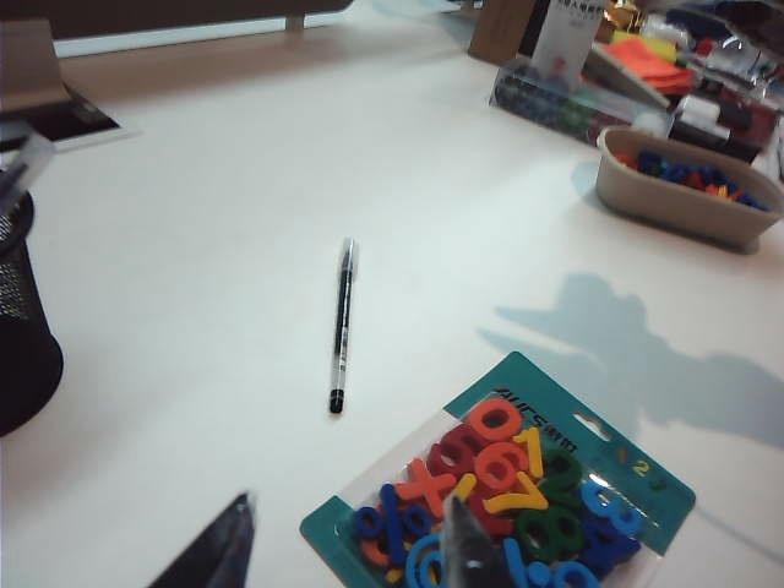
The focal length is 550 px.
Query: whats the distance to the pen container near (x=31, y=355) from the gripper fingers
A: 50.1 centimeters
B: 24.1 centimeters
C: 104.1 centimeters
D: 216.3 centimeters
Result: B
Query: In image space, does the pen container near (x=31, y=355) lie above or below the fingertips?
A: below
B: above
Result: B
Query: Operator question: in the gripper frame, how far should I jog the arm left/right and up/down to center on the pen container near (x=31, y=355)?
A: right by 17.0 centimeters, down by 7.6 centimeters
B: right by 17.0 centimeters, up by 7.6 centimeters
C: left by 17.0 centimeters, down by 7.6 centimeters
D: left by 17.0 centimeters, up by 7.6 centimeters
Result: C
